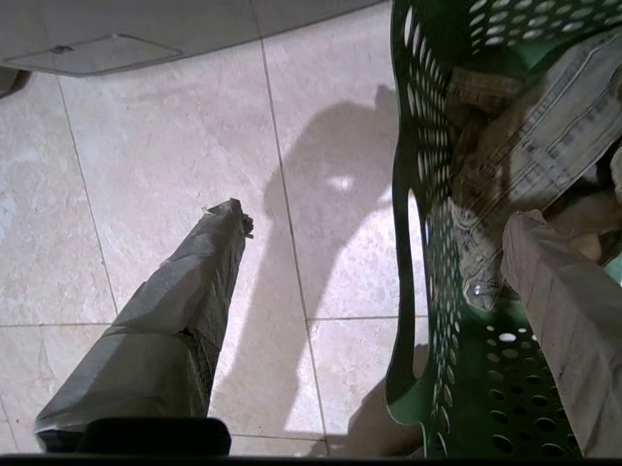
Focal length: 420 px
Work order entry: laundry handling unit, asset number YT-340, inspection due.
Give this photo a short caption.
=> Gripper reaching into a green laundry basket
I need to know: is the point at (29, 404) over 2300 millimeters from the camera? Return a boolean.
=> False
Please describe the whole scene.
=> The camera looks down on a pale tiled floor, with a green perforated plastic basket holding clothes on the right. Two covered arms or gripper fingers come in from the bottom and right, the right one reaching into the basket. A dark shadow falls across the tiles, and a smooth grey surface with a panel outline is at the top left.
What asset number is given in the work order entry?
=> The asset number is YT-340.
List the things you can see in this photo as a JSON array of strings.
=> ["green perforated basket", "faded denim garment", "brown fabric", "two covered gripper fingers or arms", "pale floor tiles", "shadow", "grey surface with a panel outline"]
